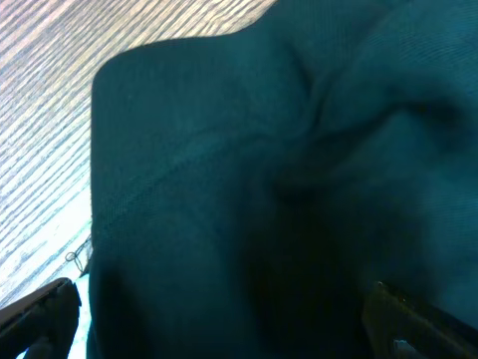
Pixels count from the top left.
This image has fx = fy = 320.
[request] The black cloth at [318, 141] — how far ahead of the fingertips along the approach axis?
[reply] Approx. 0.055 m.
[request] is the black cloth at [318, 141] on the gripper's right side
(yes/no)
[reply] Yes.
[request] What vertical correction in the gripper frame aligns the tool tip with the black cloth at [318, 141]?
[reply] Up by 0.030 m.
